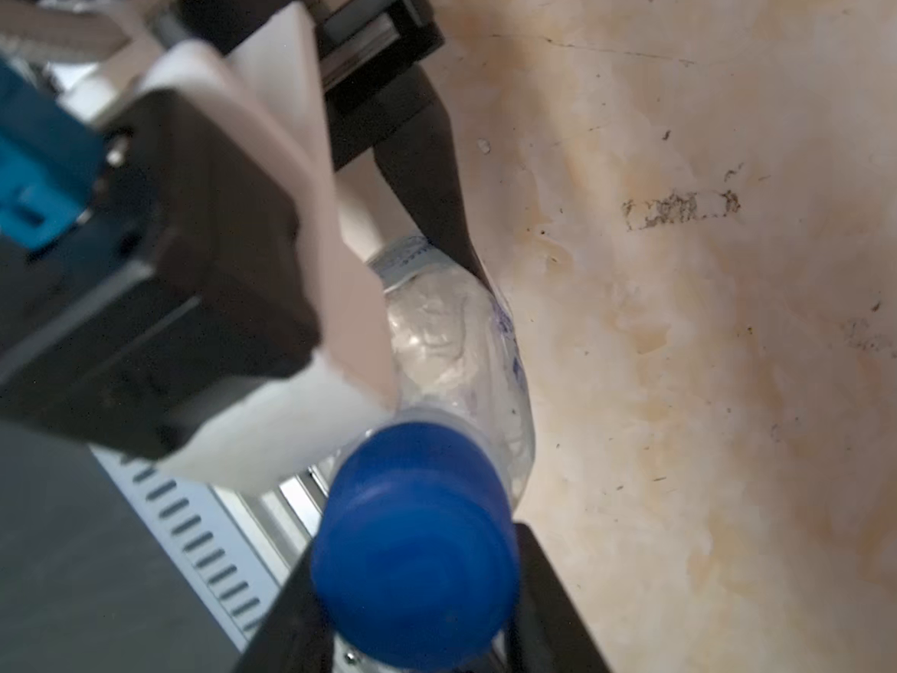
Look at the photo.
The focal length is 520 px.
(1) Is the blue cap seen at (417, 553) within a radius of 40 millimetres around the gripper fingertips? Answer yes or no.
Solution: Yes
